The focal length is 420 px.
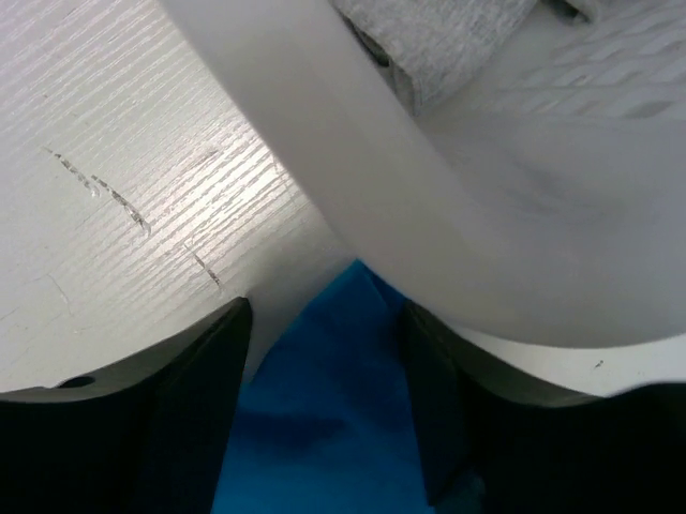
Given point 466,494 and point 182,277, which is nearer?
point 466,494

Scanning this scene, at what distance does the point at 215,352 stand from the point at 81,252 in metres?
0.07

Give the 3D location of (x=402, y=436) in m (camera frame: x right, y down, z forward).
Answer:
(0.022, 0.066, 0.159)

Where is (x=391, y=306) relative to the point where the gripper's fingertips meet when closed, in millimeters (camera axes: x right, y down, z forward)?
(24, -1, 1)

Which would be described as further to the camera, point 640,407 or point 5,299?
point 5,299

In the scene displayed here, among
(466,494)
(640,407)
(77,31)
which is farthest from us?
(77,31)

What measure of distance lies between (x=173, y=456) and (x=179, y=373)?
1.6 centimetres

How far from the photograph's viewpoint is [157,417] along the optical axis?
7.4cm

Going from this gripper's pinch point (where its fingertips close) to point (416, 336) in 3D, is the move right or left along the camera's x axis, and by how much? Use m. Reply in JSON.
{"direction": "right", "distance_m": 0.027}

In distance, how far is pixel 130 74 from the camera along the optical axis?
0.14 meters

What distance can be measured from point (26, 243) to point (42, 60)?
0.06 meters

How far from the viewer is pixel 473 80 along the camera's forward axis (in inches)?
5.29

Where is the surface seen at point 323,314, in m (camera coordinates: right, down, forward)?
(-0.007, 0.018, 0.149)

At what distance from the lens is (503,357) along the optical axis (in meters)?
0.16

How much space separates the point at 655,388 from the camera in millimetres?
34

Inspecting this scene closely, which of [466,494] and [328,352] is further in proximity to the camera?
[328,352]

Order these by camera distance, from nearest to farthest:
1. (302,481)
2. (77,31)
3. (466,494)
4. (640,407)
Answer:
1. (640,407)
2. (466,494)
3. (77,31)
4. (302,481)

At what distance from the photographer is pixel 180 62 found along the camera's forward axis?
0.14m

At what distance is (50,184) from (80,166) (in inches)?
0.47

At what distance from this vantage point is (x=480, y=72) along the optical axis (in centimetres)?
13.4

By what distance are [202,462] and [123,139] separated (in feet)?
0.34

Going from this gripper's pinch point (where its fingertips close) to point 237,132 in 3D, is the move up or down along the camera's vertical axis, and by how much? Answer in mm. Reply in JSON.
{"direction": "up", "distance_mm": 60}

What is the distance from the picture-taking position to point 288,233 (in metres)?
0.15

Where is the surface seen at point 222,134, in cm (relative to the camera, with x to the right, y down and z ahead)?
(-4.0, -4.3, 13.9)

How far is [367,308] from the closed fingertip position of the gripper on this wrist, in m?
0.01

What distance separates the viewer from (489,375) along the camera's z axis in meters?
0.08

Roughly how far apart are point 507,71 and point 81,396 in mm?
141
